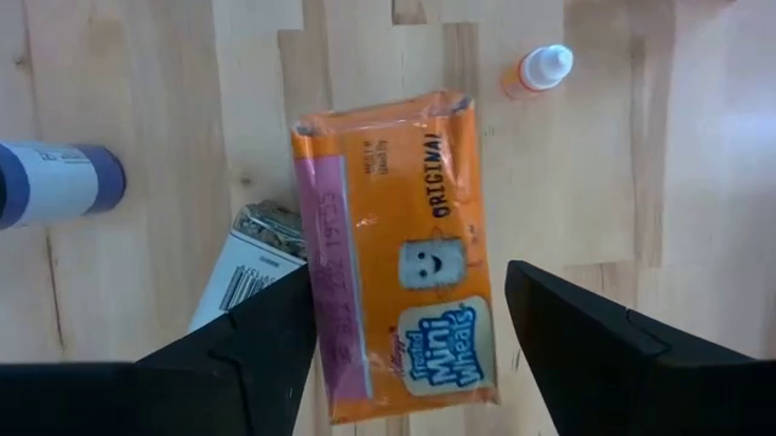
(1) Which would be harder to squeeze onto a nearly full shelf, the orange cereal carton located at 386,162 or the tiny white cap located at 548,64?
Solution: The orange cereal carton.
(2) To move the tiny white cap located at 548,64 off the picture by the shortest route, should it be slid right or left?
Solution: Right.
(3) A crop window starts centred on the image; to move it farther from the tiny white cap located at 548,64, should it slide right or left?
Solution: Left.
